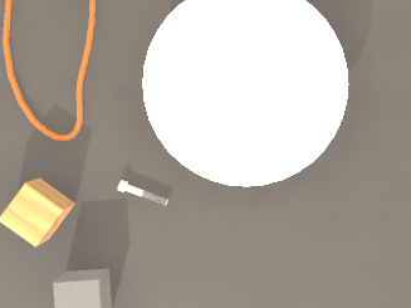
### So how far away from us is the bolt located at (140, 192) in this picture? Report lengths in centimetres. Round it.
About 47 centimetres.

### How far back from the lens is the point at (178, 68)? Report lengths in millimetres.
Maybe 454 millimetres.

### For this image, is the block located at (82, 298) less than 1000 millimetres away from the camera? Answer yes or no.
Yes

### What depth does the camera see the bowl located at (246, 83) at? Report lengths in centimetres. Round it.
About 46 centimetres from the camera.

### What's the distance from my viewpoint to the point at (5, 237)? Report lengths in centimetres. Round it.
Looks like 48 centimetres.

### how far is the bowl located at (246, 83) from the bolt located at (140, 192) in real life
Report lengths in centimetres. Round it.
Best guess: 10 centimetres.

